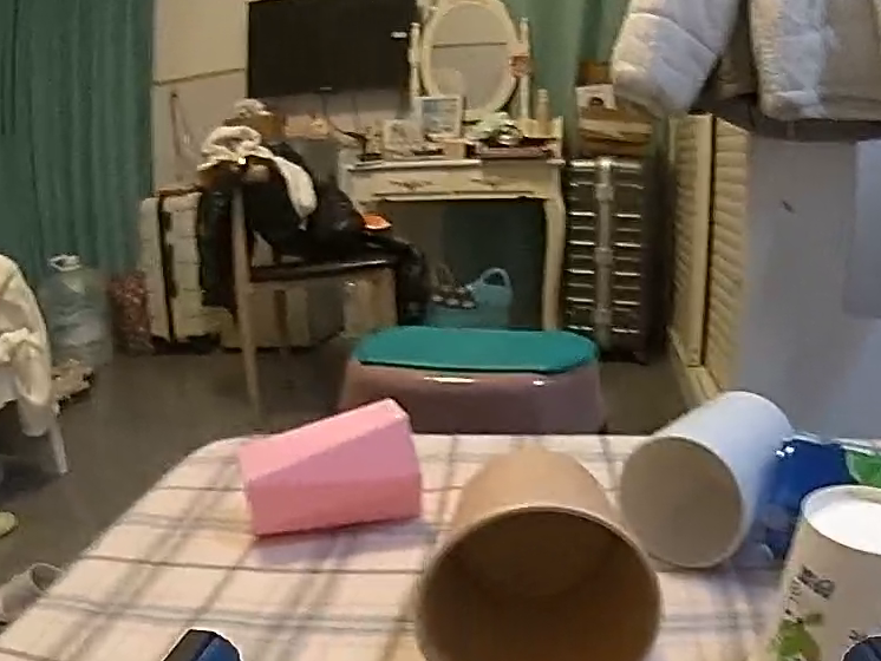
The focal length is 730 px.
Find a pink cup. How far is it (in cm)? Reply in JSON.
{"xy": [331, 470], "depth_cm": 38.0}
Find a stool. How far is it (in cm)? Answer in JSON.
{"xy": [478, 381], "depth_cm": 84.3}
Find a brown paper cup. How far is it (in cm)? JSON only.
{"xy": [537, 582], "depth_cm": 32.8}
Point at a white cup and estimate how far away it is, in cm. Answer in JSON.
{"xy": [703, 476], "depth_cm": 34.8}
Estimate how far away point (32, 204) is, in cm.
289.4
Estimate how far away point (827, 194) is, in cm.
119.2
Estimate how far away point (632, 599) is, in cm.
27.5
